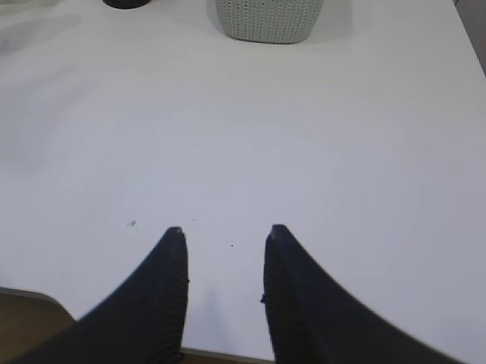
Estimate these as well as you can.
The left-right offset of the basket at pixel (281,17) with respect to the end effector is 8.0 cm right.
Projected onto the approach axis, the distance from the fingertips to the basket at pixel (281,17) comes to 42.7 cm.
